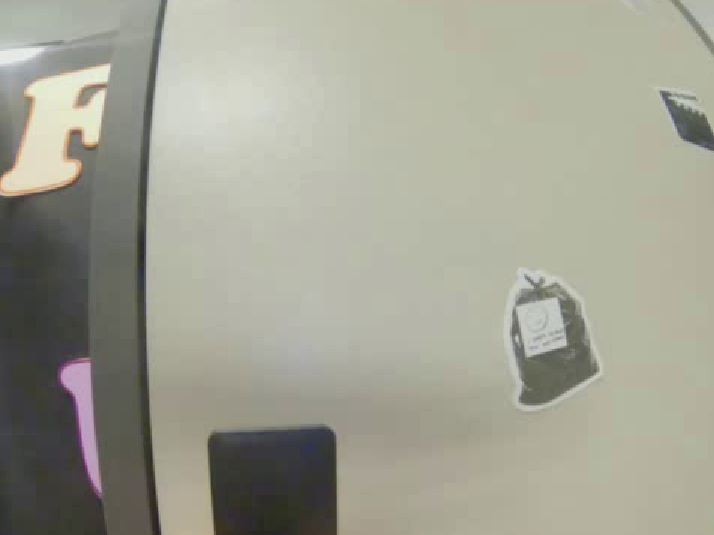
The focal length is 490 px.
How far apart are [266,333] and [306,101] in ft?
0.35

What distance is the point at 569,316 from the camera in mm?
176

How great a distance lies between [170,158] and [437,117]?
10.5 cm

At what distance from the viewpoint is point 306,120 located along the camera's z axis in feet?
0.60

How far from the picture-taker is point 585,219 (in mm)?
195

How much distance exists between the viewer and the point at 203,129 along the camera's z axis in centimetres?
17.7

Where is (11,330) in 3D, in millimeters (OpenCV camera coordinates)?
(-521, 84, 610)

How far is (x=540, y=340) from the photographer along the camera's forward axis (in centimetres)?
17.2

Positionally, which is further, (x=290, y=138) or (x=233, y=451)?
(x=290, y=138)

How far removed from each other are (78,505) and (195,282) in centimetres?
62.7

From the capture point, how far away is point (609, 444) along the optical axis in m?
0.17

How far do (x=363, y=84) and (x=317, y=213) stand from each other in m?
0.07

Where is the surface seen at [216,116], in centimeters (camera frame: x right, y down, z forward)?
(-5.1, -7.0, 17.9)

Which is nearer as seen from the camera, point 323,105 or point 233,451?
point 233,451

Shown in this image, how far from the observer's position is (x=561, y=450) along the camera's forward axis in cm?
16.2

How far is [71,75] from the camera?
0.75m

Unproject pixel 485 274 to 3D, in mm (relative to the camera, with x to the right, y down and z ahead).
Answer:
(46, 2, 175)

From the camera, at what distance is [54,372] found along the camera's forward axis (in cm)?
59.8

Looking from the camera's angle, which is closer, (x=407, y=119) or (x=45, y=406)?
(x=407, y=119)

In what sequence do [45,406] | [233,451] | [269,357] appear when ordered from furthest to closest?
[45,406] → [269,357] → [233,451]

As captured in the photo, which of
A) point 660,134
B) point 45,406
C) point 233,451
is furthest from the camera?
point 45,406

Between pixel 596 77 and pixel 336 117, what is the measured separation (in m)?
0.15

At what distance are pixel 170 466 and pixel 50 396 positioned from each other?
59.6cm
